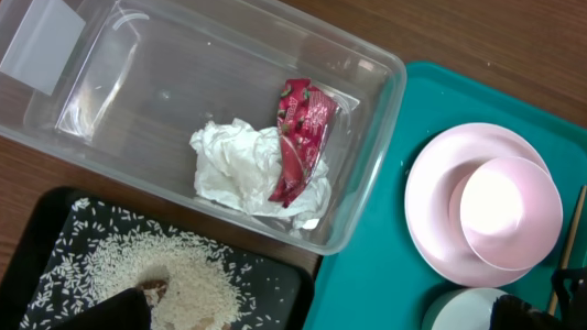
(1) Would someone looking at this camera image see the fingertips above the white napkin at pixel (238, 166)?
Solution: no
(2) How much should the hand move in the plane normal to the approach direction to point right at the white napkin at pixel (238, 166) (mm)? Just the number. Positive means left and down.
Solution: (79, 64)
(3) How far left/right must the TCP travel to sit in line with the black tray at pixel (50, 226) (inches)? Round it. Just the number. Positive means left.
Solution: 11
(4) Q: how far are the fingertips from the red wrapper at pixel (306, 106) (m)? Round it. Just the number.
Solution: 0.29
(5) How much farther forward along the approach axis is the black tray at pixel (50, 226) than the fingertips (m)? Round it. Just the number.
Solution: 0.23
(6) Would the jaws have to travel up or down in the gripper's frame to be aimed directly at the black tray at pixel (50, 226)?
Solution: down
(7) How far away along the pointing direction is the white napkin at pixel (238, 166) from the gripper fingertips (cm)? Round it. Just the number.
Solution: 24
